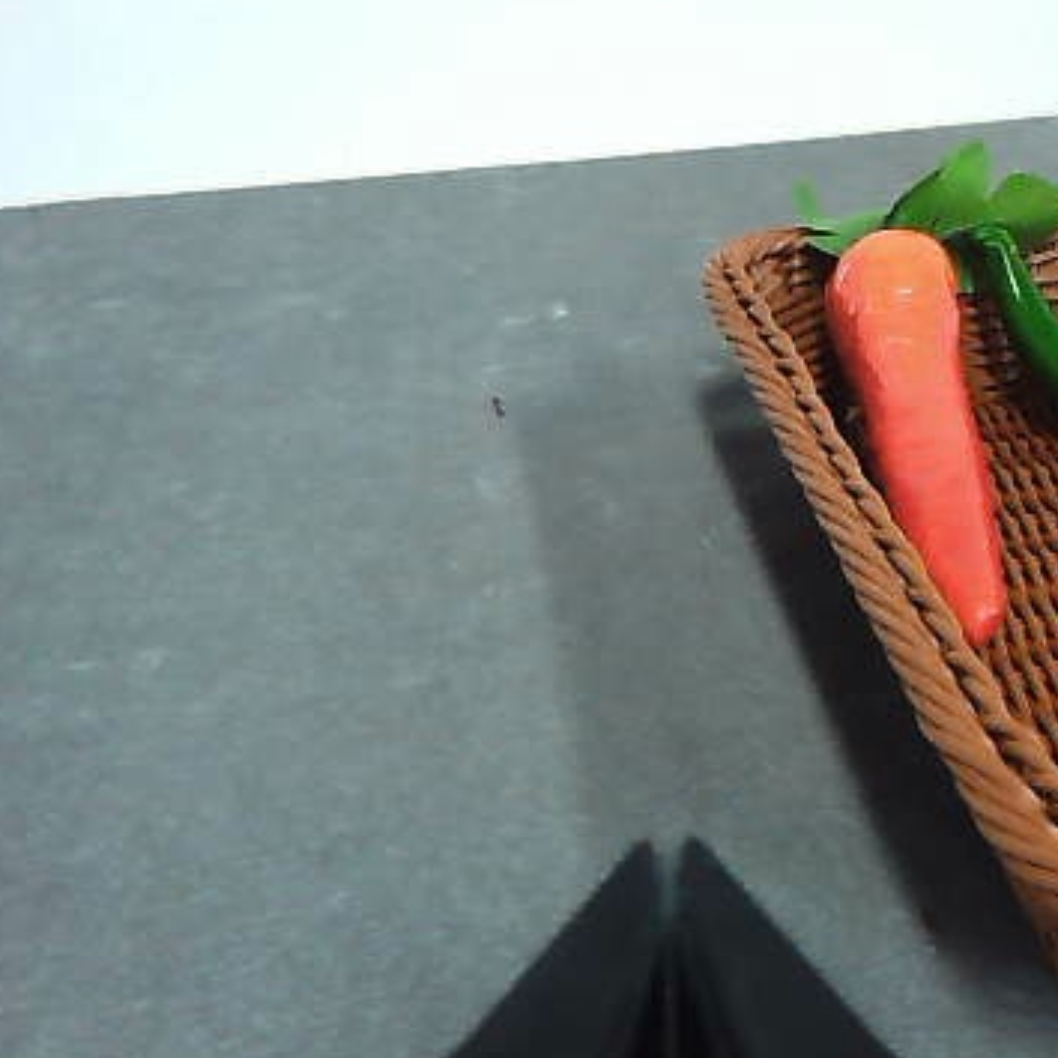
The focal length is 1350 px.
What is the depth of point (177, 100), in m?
0.677
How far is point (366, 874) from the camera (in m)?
0.296
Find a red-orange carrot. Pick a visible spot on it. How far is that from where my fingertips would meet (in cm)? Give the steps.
Where the fingertips would meet: pixel (682, 877), depth ≈ 12.3 cm
Red-orange carrot: pixel (892, 288), depth ≈ 38.9 cm
Forward = object depth - fingertip depth = 38.9 - 12.3 = 26.6 cm
Right of the fingertips ≈ 6.2 cm
Down from the fingertips ≈ -10.5 cm
Distance = sqrt(forward^2 + right^2 + down^2) = sqrt(26.6^2 + 6.2^2 + (-10.5)^2) = 29.3 cm
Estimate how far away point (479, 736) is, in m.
0.333
